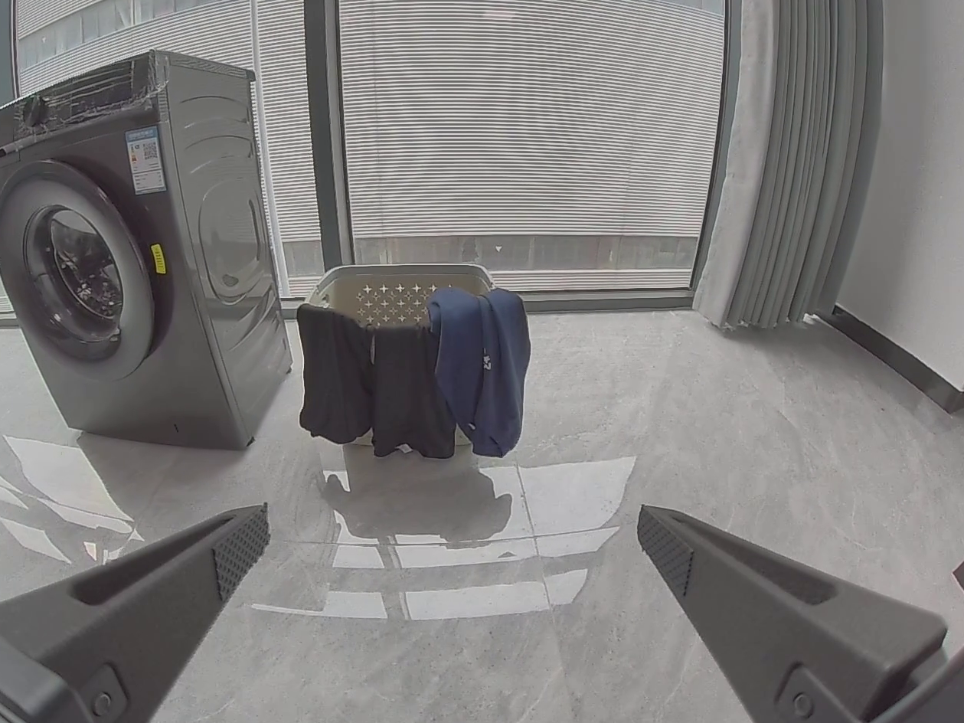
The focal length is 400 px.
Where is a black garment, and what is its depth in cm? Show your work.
Pixel: (413, 415)
Endpoints: (374, 390), (439, 390)
Size in pixels = 439 − 374 = 65 px
Real size ≈ 12.2 cm
Depth = focal length × real size ÷ size in pixels = 400 × 12.2 ÷ 65 = 75.1 cm
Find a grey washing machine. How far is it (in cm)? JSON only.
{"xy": [117, 182], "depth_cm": 55.8}
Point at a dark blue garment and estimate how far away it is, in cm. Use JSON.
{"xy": [479, 329], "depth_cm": 69.3}
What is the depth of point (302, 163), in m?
1.283
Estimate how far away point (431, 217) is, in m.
1.421
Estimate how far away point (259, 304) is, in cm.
93.7
